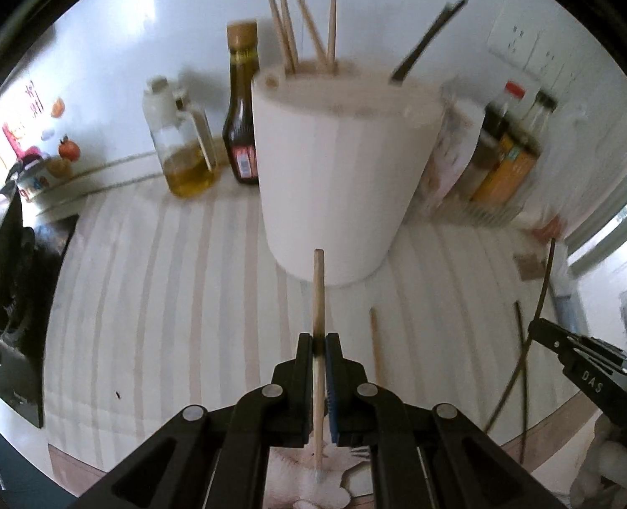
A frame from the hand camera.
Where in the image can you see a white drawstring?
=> I don't see the white drawstring anywhere in the frame.
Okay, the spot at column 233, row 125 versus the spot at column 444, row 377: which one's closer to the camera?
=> The spot at column 444, row 377
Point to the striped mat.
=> column 147, row 302
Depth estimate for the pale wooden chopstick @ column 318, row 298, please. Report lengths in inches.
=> 5.4 inches
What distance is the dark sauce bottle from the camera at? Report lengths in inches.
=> 10.6 inches
